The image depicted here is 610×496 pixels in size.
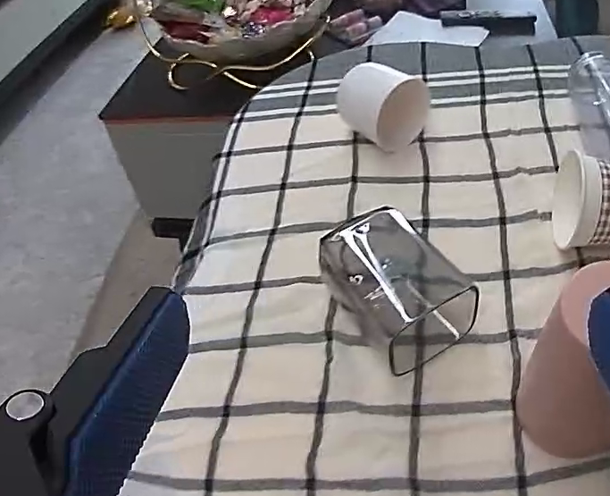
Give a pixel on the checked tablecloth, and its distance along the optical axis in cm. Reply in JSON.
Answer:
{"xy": [360, 485], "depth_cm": 29.6}

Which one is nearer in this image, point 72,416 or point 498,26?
point 72,416

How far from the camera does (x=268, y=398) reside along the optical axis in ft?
1.131

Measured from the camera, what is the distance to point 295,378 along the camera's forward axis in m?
0.351

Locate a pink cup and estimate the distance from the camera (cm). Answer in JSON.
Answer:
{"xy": [574, 360], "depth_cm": 22.9}

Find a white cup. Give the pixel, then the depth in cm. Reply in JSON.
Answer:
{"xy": [384, 104], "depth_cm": 43.8}

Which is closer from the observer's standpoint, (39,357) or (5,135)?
(39,357)

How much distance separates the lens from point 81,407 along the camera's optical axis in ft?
0.259

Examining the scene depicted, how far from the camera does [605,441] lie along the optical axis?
265 mm

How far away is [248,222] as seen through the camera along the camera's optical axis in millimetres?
453

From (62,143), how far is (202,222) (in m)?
1.250

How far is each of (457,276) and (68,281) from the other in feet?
3.370

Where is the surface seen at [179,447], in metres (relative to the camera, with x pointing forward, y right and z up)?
(0.329, -0.082, -0.128)

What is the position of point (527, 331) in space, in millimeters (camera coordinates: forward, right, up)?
(341, 144, -59)

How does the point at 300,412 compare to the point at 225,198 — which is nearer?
the point at 300,412

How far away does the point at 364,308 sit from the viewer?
32.4 cm

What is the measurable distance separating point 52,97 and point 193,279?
5.271 ft

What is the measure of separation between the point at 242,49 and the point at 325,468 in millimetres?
558

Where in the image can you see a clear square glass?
[400, 298]

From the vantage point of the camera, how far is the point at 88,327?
3.437ft

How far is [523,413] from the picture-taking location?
0.964 ft
